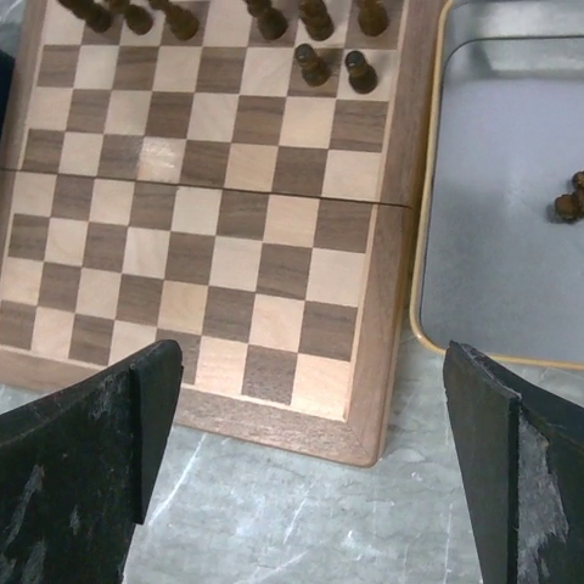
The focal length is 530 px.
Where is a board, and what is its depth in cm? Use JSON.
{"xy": [209, 187], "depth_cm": 31.9}
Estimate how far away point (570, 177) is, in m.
0.289
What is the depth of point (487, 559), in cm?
11.1
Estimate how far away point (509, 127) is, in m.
0.299
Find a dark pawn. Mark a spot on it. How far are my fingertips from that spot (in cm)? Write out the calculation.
Where the fingertips would meet: at (311, 356), depth ≈ 14.9 cm
Dark pawn: at (363, 79), depth ≈ 28.9 cm
Ahead = object depth − fingertip depth = 28.9 − 14.9 = 14.0 cm
Right of the fingertips ≈ 2.3 cm
Down from the fingertips ≈ -13.4 cm
Total distance = √(ahead² + right² + down²) = √(14.0² + 2.3² + (-13.4)²) = 19.5 cm
